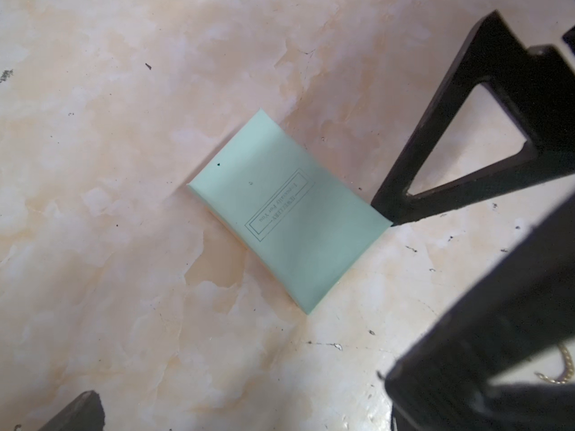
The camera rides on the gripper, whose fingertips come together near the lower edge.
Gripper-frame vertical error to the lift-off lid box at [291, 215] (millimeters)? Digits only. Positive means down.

-37

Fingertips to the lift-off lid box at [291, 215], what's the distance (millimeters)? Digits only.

72

